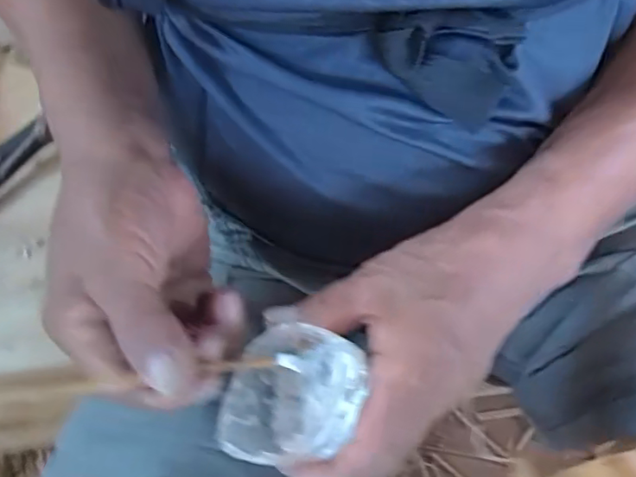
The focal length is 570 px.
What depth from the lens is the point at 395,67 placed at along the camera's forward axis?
0.817 ft

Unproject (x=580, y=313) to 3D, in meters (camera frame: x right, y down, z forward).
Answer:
(0.157, 0.045, 0.338)

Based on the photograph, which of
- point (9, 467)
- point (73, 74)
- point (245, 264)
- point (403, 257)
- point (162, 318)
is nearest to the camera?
point (162, 318)

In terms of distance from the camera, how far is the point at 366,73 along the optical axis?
25.9cm

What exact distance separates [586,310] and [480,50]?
0.573 feet

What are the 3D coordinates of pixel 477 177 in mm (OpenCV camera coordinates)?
(78, -30, 275)

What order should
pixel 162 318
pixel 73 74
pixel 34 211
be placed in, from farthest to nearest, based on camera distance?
pixel 34 211, pixel 73 74, pixel 162 318

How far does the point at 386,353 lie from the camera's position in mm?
228

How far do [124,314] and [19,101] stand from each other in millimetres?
497

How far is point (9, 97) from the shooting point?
61.3cm

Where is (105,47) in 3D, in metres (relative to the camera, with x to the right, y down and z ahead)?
(-0.105, -0.095, 0.284)

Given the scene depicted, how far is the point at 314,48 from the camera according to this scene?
10.19 inches

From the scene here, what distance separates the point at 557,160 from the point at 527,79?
39 millimetres

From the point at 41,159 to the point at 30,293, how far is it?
0.132 meters

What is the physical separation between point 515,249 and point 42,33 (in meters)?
0.250

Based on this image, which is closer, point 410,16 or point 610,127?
point 410,16

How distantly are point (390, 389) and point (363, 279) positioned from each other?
0.051 m

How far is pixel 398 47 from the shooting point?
24.2cm

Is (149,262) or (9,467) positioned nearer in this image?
(149,262)

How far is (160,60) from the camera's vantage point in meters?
0.318

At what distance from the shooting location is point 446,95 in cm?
25.2

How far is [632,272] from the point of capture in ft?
1.104
